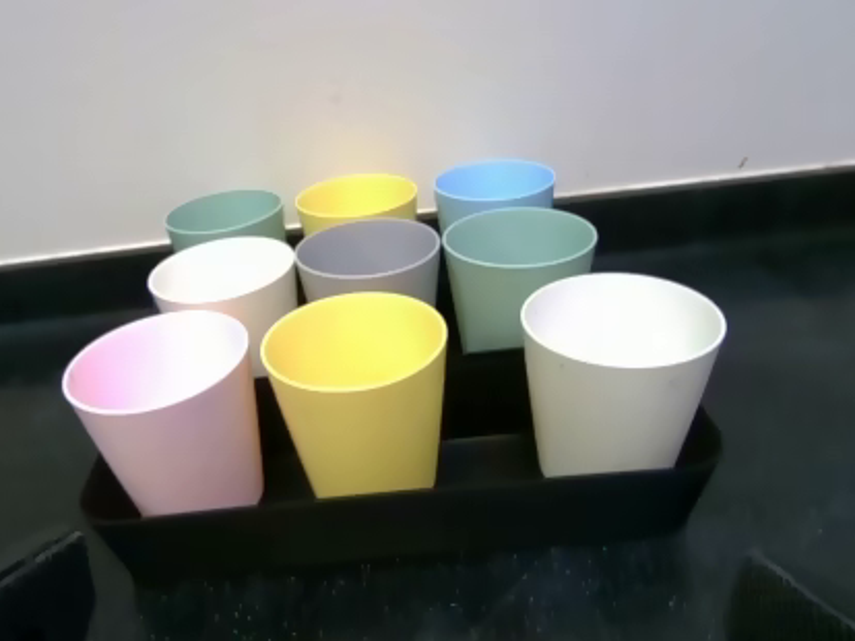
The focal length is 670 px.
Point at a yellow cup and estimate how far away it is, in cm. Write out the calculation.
Location: (354, 348)
Opposite edges: (350, 294), (369, 493)
Size in the image = √((369 - 350)² + (493 - 294)²) = 200 px
Real size ≈ 8.9 cm
Depth = focal length × real size / size in the image = 670 × 8.9 / 200 = 29.8 cm
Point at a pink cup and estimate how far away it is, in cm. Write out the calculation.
Location: (155, 381)
Opposite edges: (150, 318), (172, 514)
Size in the image = √((172 - 150)² + (514 - 318)²) = 197 px
Real size ≈ 8.5 cm
Depth = focal length × real size / size in the image = 670 × 8.5 / 197 = 28.9 cm
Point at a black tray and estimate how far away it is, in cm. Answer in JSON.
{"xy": [492, 507], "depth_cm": 27.1}
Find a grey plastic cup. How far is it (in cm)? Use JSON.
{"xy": [372, 255], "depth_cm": 37.9}
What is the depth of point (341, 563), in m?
0.288
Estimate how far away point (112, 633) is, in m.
0.269
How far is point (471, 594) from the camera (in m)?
0.269
